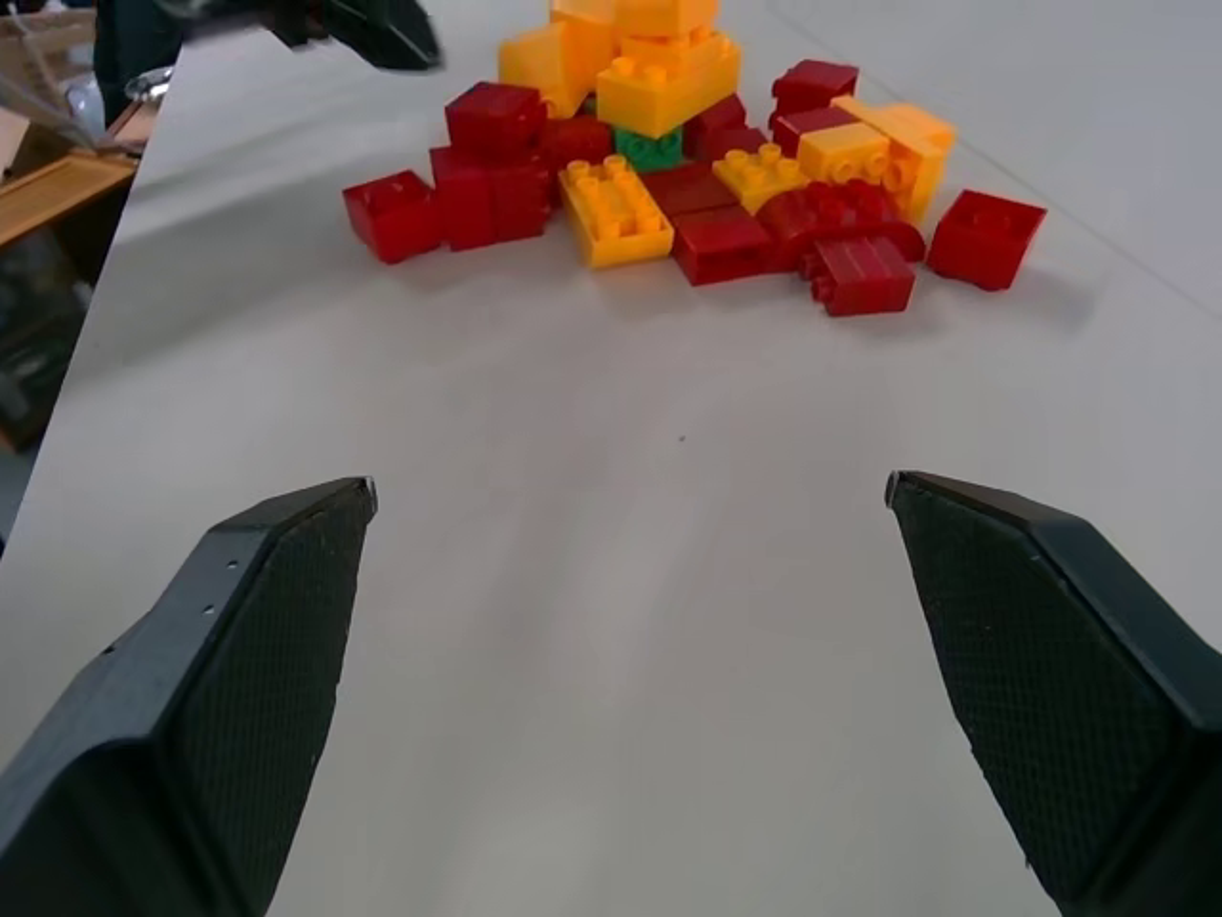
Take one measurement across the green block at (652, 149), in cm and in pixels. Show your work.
Actual span ≈ 2.8 cm
Edges: (617, 151), (682, 149)
Apparent span = √((682 − 617)² + (151 − 149)²) = 65 px
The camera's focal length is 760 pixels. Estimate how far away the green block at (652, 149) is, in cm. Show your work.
Distance = focal length × actual span / apparent span = 760 × 2.8 / 65 = 32.7 cm
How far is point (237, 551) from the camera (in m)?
0.07
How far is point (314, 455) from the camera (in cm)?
22.7
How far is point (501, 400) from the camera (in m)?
0.24
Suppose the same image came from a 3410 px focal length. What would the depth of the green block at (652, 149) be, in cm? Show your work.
Distance = focal length × actual span / apparent span = 3410 × 2.8 / 65 = 146.9 cm
